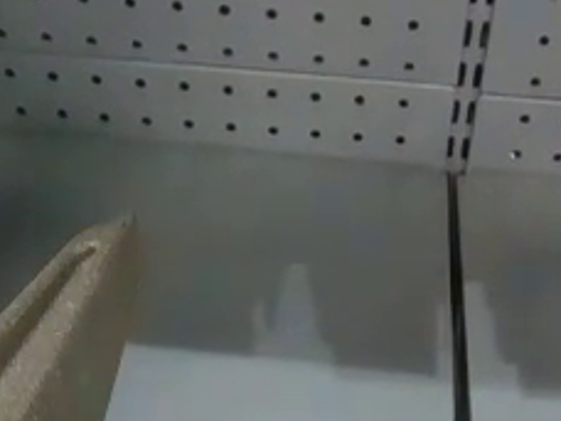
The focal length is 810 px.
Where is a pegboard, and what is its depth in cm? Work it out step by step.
Position in the image: (168, 102)
Endpoints: (145, 137), (152, 64)
Apparent size = sqrt((152 - 145)^2 + (137 - 64)^2) = 73 px
Actual size: about 4.4 cm
Distance = focal length * actual size / apparent size = 810 * 4.4 / 73 = 48.8 cm
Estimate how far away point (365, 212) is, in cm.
44.9
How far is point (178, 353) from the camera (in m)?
0.37
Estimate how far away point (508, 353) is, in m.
0.39
